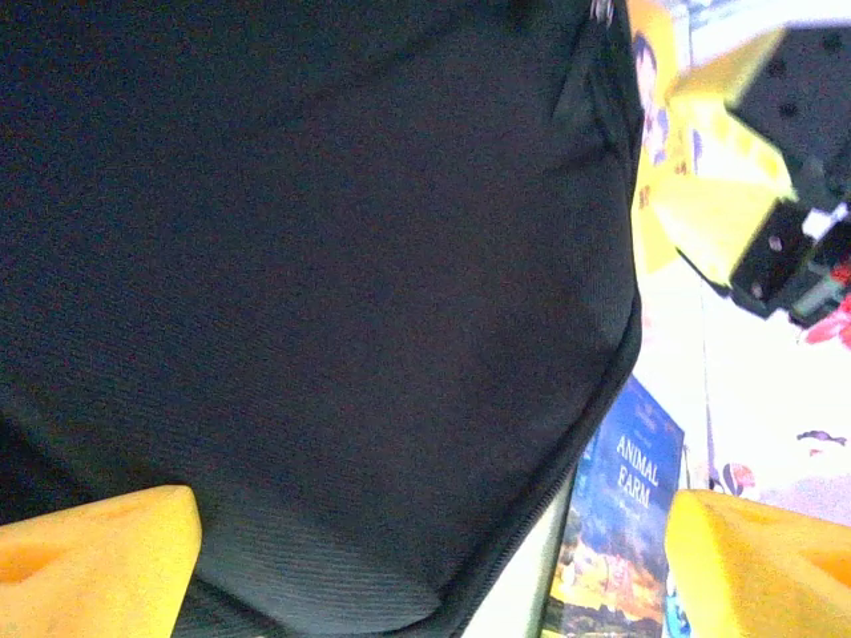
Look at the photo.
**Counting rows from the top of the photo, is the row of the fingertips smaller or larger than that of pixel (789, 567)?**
Smaller

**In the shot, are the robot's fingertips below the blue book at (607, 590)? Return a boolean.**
False

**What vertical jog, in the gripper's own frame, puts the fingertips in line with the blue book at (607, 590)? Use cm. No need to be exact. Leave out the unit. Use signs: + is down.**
23

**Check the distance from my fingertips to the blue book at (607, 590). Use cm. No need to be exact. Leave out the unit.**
29

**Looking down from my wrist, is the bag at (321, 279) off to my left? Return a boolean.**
True

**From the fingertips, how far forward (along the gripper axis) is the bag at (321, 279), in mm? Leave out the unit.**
52

